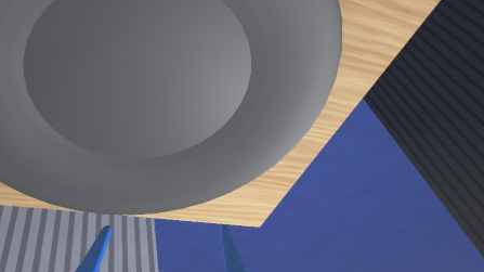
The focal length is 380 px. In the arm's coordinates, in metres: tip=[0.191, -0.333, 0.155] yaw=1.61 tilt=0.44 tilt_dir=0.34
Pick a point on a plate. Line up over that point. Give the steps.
Plate: pixel (125, 36)
Going straight down, the gripper lands at: (144, 31)
Error right in the image ≈ -0.011 m
Error up in the image ≈ -0.002 m
Image right, in the arm's axes = (cos(yaw), sin(yaw)) = (cos(1.61), sin(1.61)) = (-0.039, 0.999)
Image up, in the arm's axes = (-sin(yaw), cos(yaw)) = (-0.999, -0.039)
Move = error right × image right + error up × image up = -0.011 × (-0.039, 0.999) + (-0.002) × (-0.999, -0.039) = (0.002, -0.011) m
New position = tip + move = (0.191, -0.333) + (0.002, -0.011) = (0.193, -0.344) m
Distance to move = √(0.002² + (-0.011)²) = 0.011 m
Lined up before the move (within 0.02 m)? 0.011 < 0.02, so yes
